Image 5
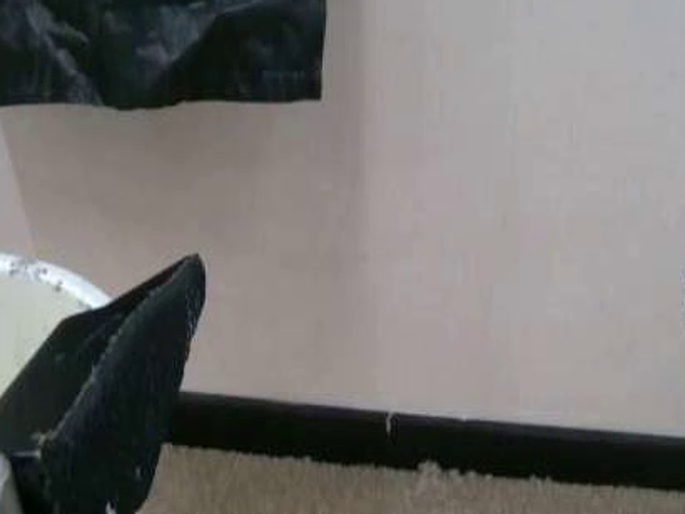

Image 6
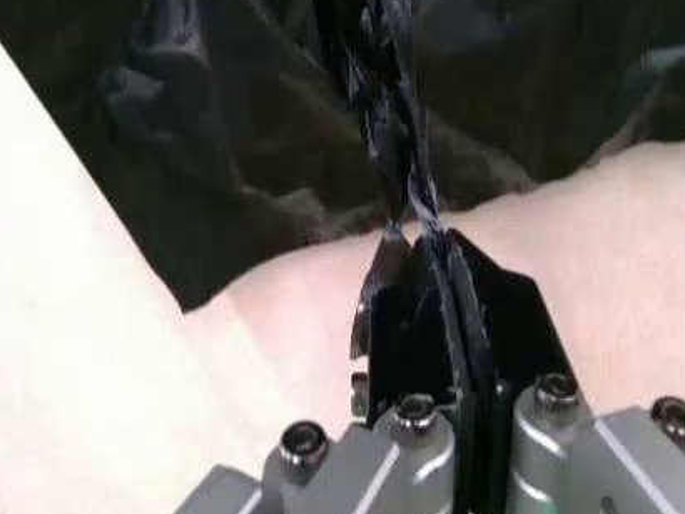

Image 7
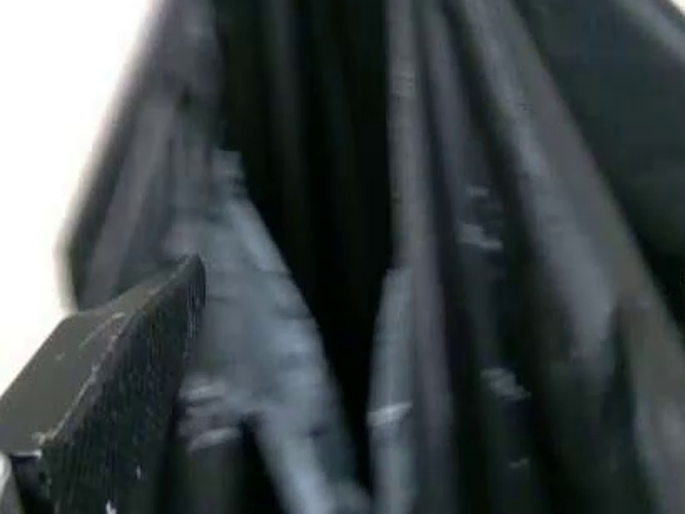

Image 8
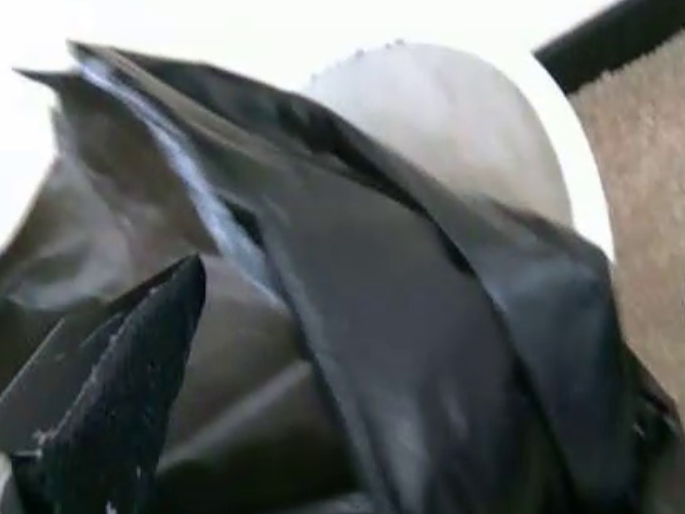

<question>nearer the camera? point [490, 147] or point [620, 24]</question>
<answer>Point [490, 147]</answer>
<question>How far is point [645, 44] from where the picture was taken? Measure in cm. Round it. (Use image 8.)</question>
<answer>47 cm</answer>
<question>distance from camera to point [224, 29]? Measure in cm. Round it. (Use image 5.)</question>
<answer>32 cm</answer>
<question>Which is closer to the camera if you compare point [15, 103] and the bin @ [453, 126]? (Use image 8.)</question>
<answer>The bin @ [453, 126]</answer>
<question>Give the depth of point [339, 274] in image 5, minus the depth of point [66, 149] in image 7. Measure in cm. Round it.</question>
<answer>24 cm</answer>
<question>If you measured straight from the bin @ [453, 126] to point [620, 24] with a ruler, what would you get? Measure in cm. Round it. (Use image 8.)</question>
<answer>31 cm</answer>
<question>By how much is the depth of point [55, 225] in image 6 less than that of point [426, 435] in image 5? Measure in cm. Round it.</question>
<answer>19 cm</answer>
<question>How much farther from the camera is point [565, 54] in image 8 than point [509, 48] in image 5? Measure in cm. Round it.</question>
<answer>8 cm</answer>
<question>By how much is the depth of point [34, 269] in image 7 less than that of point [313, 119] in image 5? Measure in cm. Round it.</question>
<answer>16 cm</answer>
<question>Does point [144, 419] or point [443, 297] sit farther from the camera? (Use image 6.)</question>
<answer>Point [144, 419]</answer>
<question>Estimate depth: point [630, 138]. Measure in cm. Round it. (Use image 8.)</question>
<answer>46 cm</answer>
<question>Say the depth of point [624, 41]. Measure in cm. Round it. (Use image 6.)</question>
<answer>21 cm</answer>
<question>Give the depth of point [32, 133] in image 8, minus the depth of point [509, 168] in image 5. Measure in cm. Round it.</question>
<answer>16 cm</answer>
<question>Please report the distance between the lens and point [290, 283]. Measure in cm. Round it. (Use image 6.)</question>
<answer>34 cm</answer>
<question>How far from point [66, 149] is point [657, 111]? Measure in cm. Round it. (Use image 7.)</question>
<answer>24 cm</answer>
